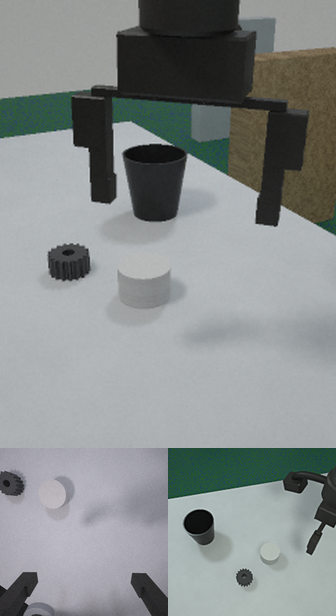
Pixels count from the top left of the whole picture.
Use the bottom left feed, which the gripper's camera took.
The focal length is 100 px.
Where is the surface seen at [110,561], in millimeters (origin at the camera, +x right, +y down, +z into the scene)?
(69, 78, 263)

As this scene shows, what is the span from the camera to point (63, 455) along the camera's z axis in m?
0.20

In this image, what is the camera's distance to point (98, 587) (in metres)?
0.29

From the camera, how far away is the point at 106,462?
200 mm

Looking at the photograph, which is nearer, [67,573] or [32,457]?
[32,457]

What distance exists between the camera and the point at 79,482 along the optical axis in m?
0.21

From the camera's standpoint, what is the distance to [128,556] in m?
0.26

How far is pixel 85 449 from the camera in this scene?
0.639 feet

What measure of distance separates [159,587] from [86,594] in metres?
0.21

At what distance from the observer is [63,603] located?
1.006 feet

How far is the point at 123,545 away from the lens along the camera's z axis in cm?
24.9

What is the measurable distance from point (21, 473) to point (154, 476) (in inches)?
10.72

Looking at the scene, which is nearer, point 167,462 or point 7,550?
point 167,462

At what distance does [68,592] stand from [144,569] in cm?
22.2

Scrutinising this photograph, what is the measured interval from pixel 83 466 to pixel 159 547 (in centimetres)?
25.7

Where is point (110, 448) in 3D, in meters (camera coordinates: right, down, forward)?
(0.051, -0.161, 0.193)

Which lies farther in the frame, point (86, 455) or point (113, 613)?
point (113, 613)
